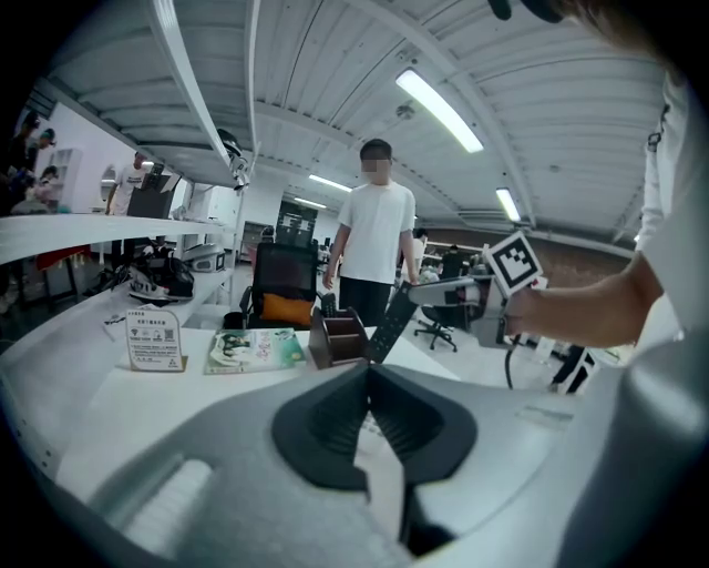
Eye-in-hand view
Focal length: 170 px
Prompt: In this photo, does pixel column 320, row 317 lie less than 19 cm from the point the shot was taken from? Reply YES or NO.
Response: NO

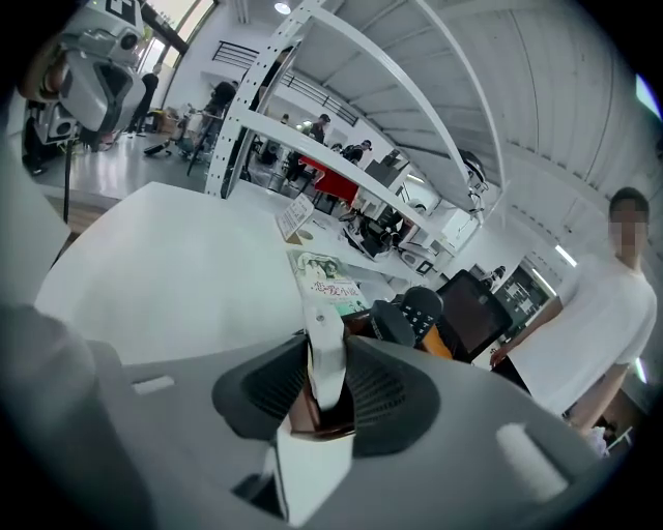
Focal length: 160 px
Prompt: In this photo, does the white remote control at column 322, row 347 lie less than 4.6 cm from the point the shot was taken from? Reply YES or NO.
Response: NO

